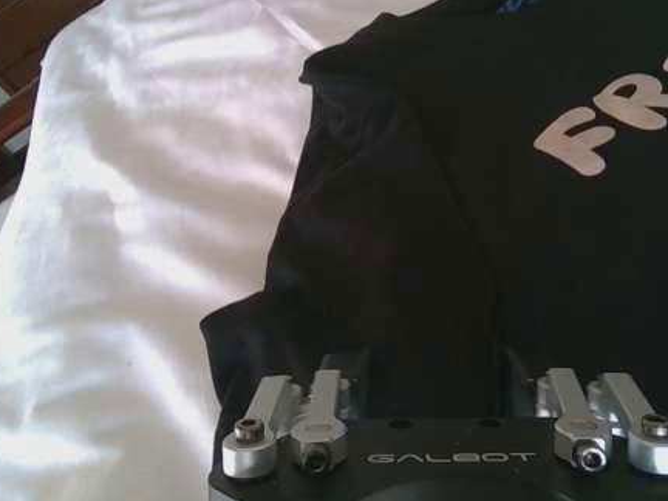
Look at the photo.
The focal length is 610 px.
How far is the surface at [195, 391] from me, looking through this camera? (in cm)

29.9 cm

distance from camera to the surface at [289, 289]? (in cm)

27.5 cm

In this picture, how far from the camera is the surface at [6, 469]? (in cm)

32.7 cm

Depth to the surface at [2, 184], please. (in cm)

297.3 cm

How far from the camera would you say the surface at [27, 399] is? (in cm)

36.3 cm

